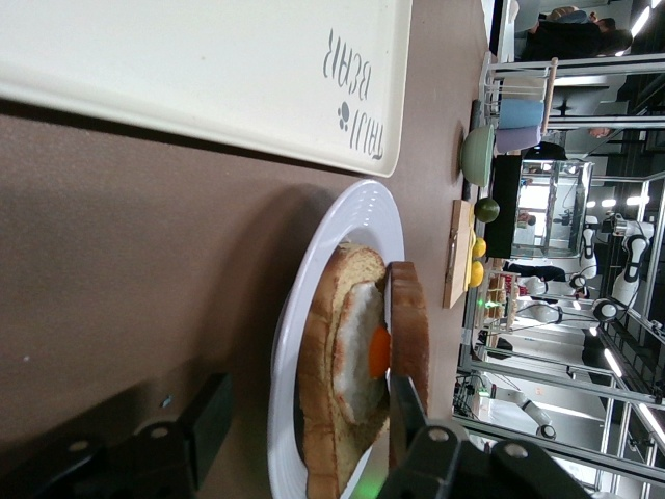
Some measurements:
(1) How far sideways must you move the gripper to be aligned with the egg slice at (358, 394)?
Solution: Right 23 millimeters
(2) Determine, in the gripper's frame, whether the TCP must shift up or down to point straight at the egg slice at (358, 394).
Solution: Down
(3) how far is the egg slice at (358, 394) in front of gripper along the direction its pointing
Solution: 62 millimeters
